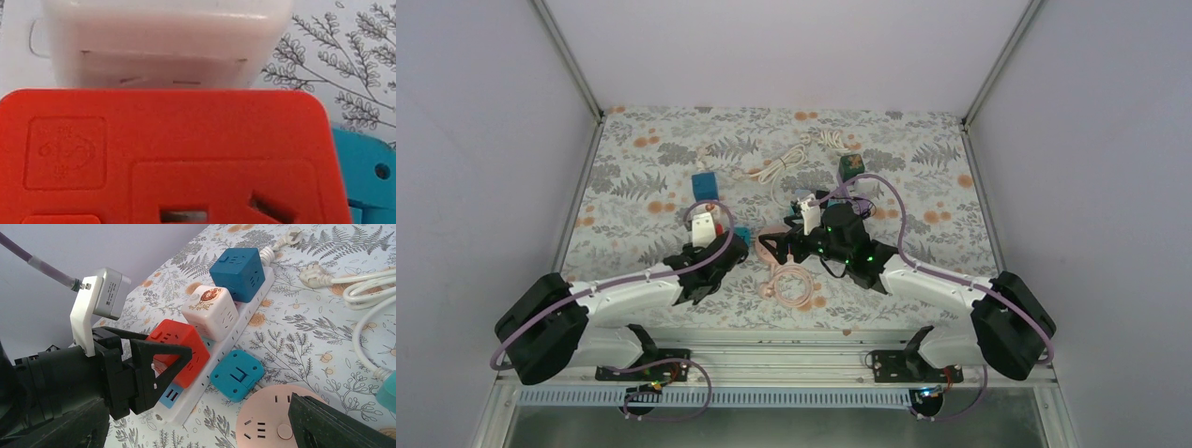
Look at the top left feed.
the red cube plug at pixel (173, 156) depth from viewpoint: 8.2 centimetres.
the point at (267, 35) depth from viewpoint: 11.3 centimetres.
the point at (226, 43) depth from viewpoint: 11.6 centimetres.
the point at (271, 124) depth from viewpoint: 8.8 centimetres.
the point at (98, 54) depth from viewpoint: 12.1 centimetres.
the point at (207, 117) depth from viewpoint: 8.6 centimetres.
